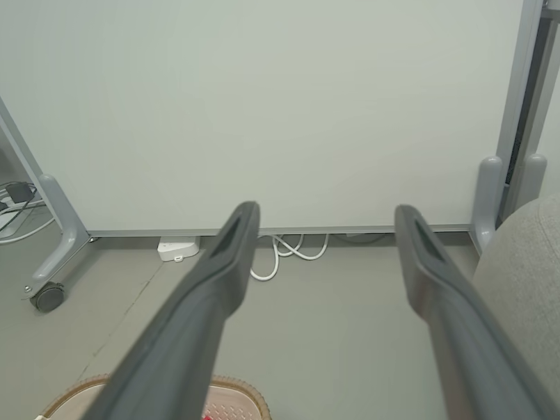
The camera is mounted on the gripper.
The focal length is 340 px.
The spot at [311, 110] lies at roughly 60.2 centimeters from the camera.
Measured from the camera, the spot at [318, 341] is 62.1 centimeters away.
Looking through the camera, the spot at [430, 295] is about 7.4 centimeters away.
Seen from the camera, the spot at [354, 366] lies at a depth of 57.0 centimeters.
